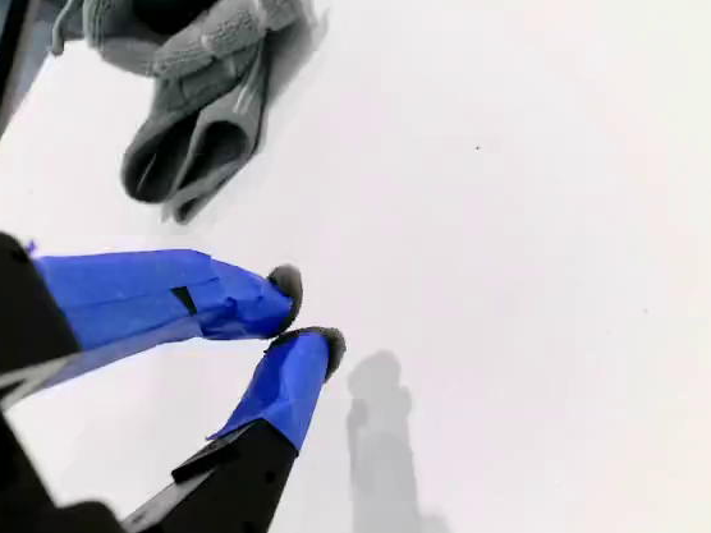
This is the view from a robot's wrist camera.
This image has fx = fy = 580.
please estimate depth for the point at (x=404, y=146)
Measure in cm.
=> 17.5
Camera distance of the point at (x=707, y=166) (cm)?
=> 11.7
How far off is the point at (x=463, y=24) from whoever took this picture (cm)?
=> 17.1
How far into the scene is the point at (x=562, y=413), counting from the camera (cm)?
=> 12.2
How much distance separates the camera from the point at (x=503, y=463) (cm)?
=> 12.8
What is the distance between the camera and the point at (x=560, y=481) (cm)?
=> 11.9
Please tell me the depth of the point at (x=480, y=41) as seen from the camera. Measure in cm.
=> 16.6
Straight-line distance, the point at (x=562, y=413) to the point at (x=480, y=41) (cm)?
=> 10.5
